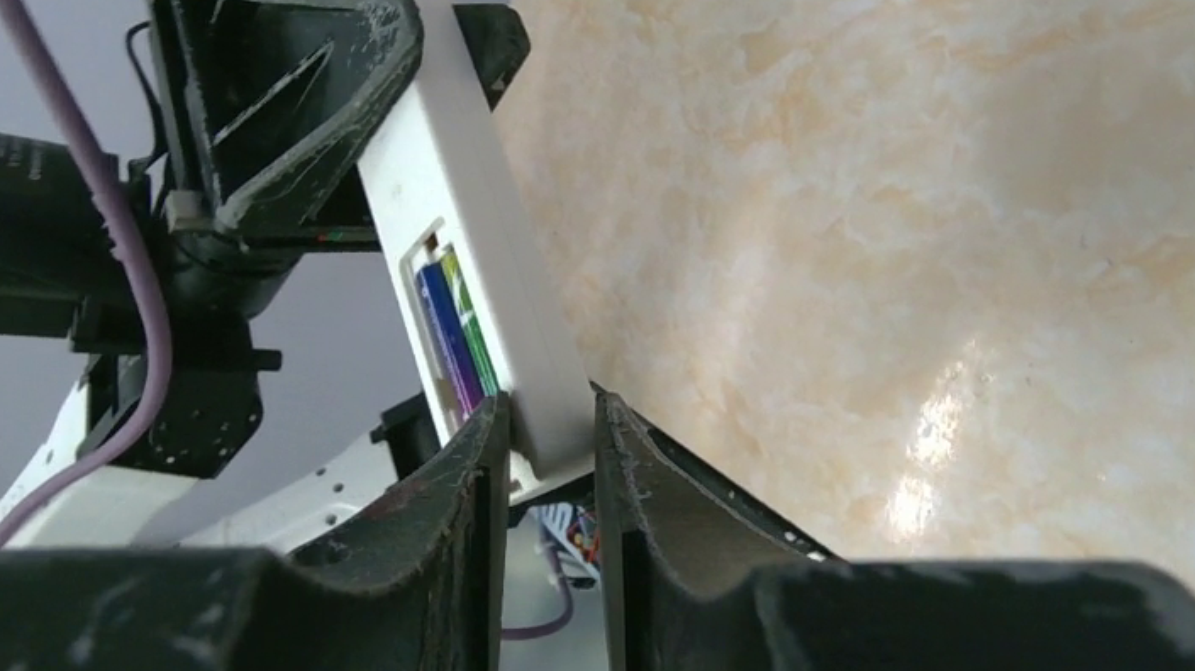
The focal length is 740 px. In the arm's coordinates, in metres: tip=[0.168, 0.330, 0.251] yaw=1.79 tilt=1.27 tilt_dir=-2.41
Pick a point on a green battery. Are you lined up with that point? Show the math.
Green battery: pixel (470, 326)
Going straight down, the gripper lands at: (1080, 401)
Offset right in the picture: about -0.013 m
Offset up in the picture: about 0.016 m
Picture right, in the arm's axes = (cos(yaw), sin(yaw)) = (cos(1.79), sin(1.79)) = (-0.217, 0.976)
Picture up, in the arm's axes = (-sin(yaw), cos(yaw)) = (-0.976, -0.217)
Move = offset right * picture right + offset up * picture up = -0.013 * (-0.217, 0.976) + 0.016 * (-0.976, -0.217) = (-0.013, -0.016) m
Target = tip + move = (0.168, 0.330) + (-0.013, -0.016) = (0.155, 0.314) m
Distance to move = sqrt((-0.013)^2 + (-0.016)^2) = 0.021 m
Lined up (within 0.02 m)? 0.021 >= 0.02, so no
